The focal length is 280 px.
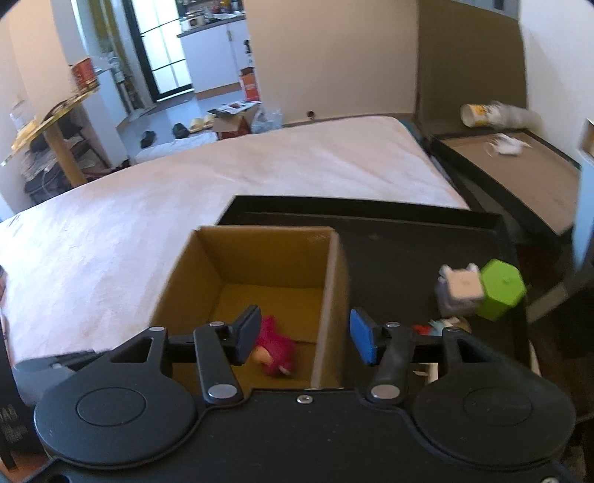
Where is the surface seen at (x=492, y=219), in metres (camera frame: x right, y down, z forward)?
(0.268, -0.034, 0.330)

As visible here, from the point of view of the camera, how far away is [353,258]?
0.354 metres

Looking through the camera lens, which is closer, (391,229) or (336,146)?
(391,229)

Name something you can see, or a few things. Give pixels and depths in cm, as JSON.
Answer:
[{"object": "bedside shelf", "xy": [519, 175], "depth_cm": 46.2}, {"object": "green hexagonal block", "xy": [501, 288], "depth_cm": 24.0}, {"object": "tray", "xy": [408, 253], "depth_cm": 34.5}]

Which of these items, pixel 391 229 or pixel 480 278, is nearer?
pixel 480 278

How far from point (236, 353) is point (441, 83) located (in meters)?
0.768

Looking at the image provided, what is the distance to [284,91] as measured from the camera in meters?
1.368

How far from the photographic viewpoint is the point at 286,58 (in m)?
1.223

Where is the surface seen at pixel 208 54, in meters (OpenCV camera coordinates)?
(-0.923, -1.783, 2.038)

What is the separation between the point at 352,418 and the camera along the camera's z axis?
48 millimetres

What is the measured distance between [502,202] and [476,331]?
267mm

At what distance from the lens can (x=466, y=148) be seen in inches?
21.07

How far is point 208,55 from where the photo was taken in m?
2.048

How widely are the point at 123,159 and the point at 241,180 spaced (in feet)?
5.665

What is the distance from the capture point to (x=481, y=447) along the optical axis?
1.30 inches

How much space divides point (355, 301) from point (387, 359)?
9.75 inches

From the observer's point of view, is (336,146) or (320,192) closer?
(320,192)

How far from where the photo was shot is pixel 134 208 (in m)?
0.509
